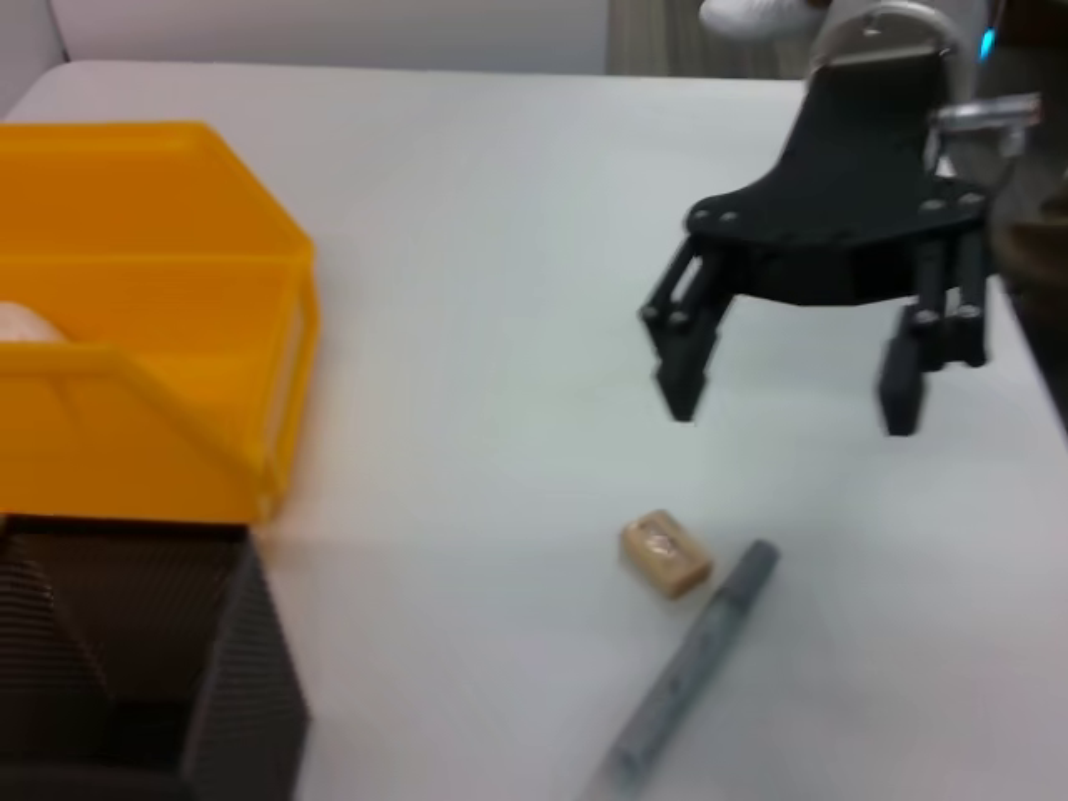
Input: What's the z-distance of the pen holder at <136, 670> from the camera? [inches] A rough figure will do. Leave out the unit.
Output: 14
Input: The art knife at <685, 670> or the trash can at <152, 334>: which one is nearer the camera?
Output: art knife
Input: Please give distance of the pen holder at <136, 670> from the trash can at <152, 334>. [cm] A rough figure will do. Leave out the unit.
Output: 19
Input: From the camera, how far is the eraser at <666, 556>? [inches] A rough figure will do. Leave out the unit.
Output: 16
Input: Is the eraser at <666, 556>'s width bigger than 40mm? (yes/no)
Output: No.
